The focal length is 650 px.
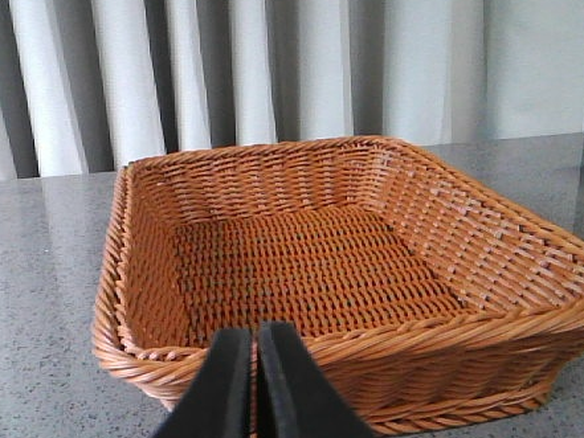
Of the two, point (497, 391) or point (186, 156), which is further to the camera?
point (186, 156)

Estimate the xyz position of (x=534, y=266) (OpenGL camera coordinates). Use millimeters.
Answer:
(125, -25, -347)

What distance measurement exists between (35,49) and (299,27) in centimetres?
27.7

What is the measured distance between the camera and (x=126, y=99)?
0.692 m

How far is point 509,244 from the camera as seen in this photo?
0.370 meters

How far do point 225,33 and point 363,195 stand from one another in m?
0.283

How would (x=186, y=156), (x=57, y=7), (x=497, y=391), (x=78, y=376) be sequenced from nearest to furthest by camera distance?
1. (x=497, y=391)
2. (x=78, y=376)
3. (x=186, y=156)
4. (x=57, y=7)

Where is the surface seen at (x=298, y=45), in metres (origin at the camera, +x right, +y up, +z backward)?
(0.007, 0.189, -0.711)

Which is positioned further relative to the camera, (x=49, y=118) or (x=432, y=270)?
(x=49, y=118)

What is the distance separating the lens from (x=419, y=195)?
0.474 m

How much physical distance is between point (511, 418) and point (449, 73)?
1.636ft

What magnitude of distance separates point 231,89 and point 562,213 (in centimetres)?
37.4

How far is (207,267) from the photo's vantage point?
1.448 ft

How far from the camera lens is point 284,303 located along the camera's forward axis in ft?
1.279

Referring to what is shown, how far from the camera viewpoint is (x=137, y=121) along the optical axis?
0.700 meters

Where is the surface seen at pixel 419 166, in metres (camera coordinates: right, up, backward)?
(0.094, 0.039, -0.485)

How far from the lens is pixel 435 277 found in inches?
16.53

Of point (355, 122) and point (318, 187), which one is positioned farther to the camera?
point (355, 122)

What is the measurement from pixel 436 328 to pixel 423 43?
532mm

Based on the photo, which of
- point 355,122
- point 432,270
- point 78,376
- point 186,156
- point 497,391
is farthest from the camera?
point 355,122

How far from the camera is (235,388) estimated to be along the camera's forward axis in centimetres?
8.6

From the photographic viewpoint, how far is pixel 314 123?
29.16 inches

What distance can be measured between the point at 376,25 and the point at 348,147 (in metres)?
0.247
